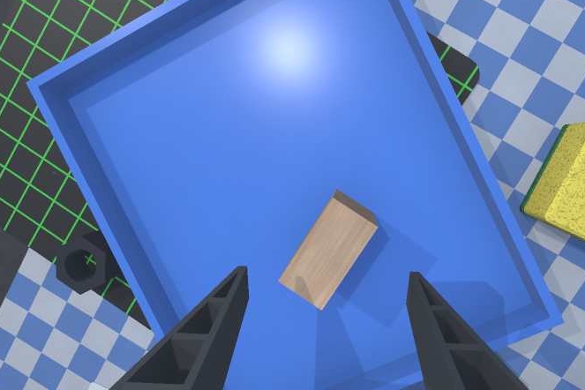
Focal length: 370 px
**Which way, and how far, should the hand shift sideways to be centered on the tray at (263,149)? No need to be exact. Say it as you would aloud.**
left: five centimetres

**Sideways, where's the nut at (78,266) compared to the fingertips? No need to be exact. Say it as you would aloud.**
left: nineteen centimetres

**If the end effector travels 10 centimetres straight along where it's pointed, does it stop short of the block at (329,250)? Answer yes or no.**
no

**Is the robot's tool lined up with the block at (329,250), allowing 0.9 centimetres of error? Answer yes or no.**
no

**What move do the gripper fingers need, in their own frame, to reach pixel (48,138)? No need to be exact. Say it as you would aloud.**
left: twenty-two centimetres, up: two centimetres, forward: fourteen centimetres

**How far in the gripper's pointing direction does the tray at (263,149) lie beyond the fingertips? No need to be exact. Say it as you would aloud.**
thirteen centimetres

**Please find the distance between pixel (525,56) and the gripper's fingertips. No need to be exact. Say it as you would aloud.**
twenty-one centimetres

